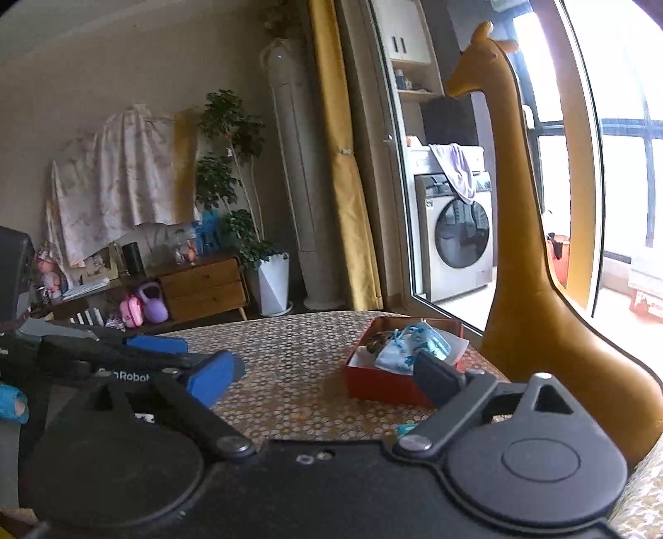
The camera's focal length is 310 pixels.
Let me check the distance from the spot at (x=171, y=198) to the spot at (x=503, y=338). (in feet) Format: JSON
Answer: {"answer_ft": 6.5}
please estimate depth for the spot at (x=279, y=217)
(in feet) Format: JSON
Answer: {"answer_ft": 6.5}
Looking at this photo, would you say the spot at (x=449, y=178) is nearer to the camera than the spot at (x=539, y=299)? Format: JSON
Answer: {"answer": false}
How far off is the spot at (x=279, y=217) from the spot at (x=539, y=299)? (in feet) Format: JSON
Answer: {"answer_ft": 5.5}
